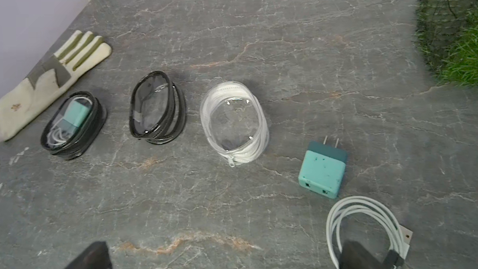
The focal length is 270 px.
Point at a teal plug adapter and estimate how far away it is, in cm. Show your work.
Position in the image: (322, 170)
Edges: (316, 192), (329, 146)
Span in pixels = √((329 - 316)² + (192 - 146)²) = 48 px
True span ≈ 4.9 cm
Distance = focal length · true span / span in pixels = 270 · 4.9 / 48 = 27.6 cm
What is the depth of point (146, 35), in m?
0.551
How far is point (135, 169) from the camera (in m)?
0.382
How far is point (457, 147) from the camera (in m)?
0.283
